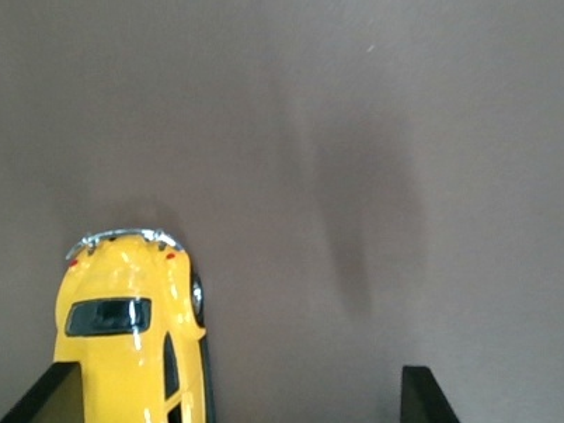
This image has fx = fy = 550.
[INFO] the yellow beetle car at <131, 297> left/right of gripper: Left.
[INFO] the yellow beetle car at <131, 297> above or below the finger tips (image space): Above.
